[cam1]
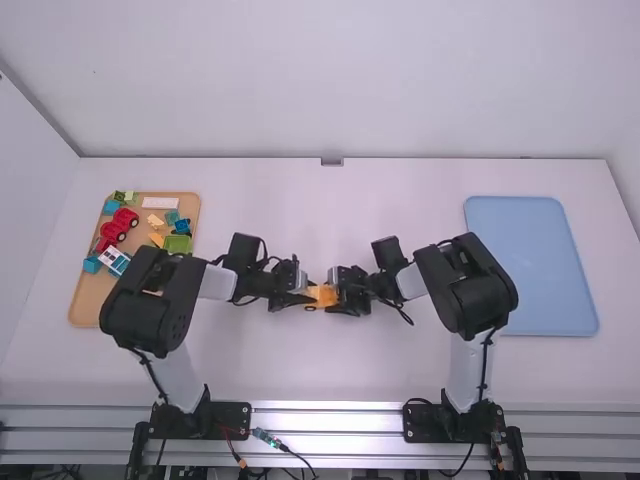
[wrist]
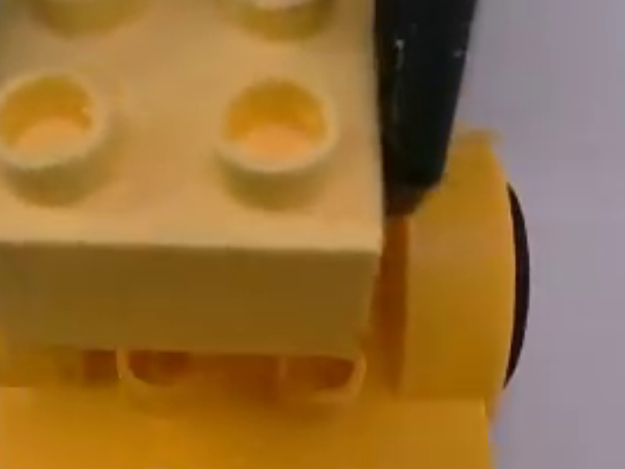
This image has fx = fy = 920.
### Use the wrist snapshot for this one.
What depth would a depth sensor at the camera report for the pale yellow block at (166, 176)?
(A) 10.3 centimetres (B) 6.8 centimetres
B

